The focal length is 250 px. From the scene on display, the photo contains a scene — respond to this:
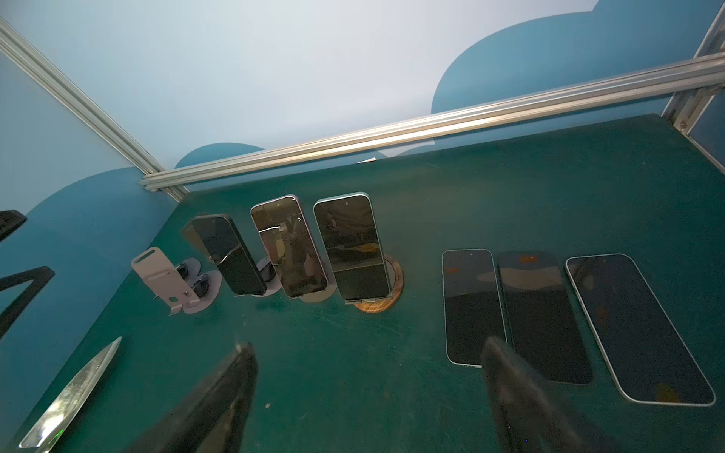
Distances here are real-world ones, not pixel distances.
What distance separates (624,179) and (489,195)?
0.19 metres

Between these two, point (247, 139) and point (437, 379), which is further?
point (247, 139)

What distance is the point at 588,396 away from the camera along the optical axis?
0.858 feet

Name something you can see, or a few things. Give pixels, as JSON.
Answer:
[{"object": "wooden stand", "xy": [397, 284]}]

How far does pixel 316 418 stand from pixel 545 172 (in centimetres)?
49.8

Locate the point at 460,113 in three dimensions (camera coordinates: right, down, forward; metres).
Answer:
(0.176, -0.162, 0.470)

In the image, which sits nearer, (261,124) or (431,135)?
(431,135)

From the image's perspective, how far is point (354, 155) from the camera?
0.61 metres

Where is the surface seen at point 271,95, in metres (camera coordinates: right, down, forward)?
(-0.200, -0.225, 0.545)

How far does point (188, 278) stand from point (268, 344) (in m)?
0.28

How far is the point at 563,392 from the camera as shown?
0.27 meters

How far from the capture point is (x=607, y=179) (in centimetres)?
39.8

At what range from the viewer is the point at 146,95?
58.5 cm

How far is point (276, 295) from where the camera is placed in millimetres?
457

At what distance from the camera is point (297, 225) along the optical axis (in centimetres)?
35.7

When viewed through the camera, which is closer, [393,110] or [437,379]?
[437,379]

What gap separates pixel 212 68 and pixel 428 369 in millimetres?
632

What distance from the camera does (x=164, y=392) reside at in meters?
0.41
